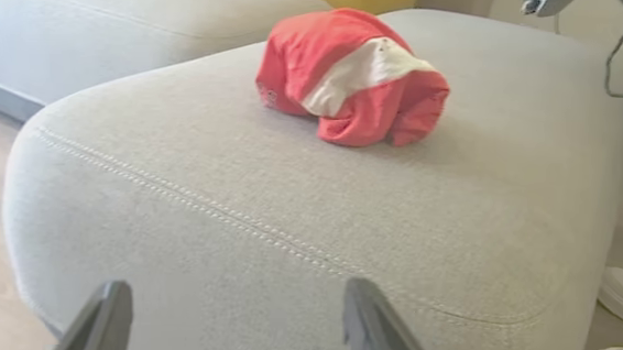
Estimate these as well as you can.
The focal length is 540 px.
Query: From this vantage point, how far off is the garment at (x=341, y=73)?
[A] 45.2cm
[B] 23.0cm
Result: A
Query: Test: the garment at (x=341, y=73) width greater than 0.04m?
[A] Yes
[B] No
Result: A
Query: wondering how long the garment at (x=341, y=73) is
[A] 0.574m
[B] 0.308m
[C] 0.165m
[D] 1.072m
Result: C
